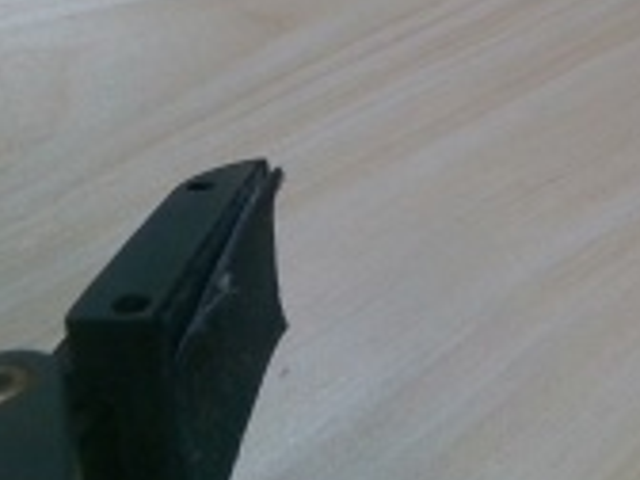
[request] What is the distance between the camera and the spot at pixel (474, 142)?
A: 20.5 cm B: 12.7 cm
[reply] A
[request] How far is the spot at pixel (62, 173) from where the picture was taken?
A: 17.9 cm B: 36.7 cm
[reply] A
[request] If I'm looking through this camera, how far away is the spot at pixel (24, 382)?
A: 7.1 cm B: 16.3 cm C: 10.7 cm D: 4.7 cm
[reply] A
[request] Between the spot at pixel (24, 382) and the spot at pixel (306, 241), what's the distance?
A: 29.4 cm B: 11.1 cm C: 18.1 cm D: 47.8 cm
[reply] B
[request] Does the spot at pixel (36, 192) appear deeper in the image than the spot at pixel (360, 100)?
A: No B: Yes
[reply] A
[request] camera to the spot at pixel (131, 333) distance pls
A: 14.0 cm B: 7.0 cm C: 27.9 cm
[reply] B
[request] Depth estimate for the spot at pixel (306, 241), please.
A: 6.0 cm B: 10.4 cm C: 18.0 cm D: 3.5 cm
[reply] C
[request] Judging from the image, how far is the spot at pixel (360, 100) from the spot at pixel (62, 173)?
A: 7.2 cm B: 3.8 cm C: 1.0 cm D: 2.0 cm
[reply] A
